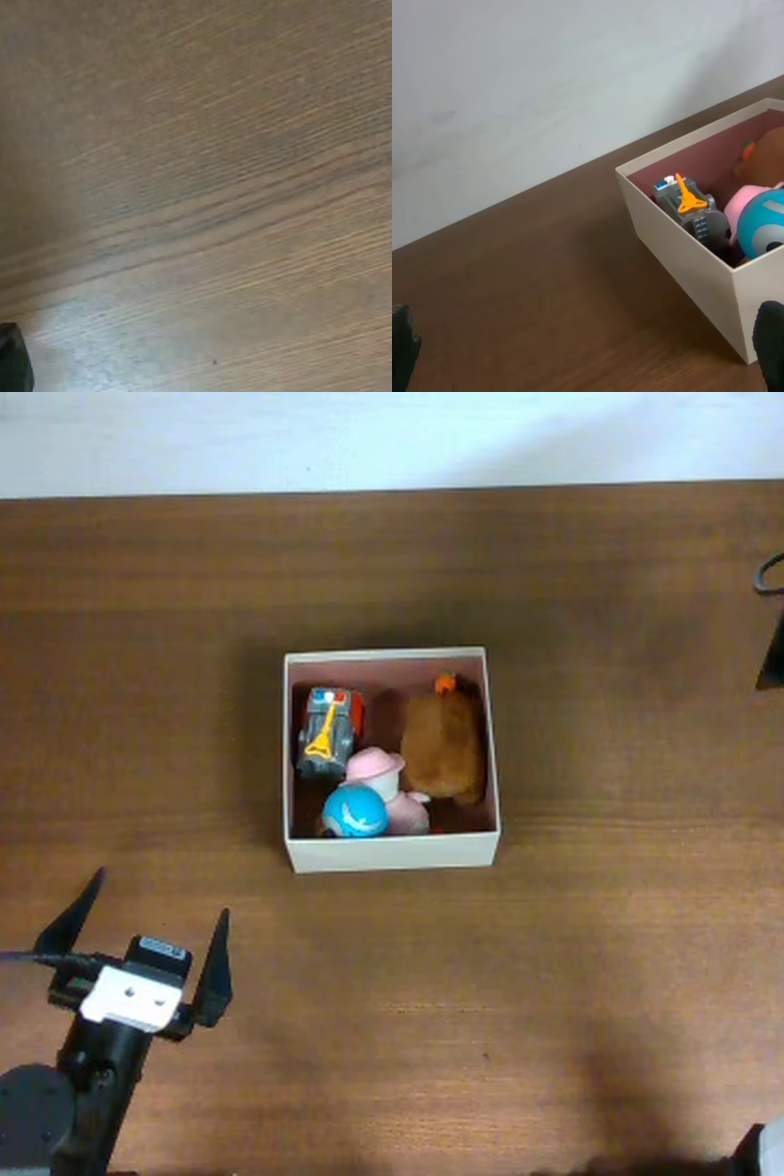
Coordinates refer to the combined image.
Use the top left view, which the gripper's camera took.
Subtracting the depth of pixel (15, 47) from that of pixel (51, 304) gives 5.8 cm.
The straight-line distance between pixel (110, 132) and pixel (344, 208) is 12.1 cm.
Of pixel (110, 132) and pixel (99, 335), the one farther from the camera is pixel (99, 335).
